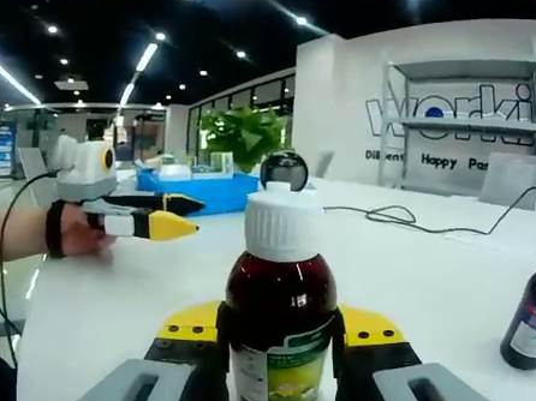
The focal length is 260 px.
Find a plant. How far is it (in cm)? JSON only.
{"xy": [248, 133], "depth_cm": 78.1}
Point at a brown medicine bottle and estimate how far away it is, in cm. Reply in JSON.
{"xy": [280, 293], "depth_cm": 8.3}
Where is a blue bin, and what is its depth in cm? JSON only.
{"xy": [224, 195], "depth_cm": 52.6}
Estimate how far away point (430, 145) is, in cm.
231.2
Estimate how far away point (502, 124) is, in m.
1.501
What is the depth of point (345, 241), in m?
0.394
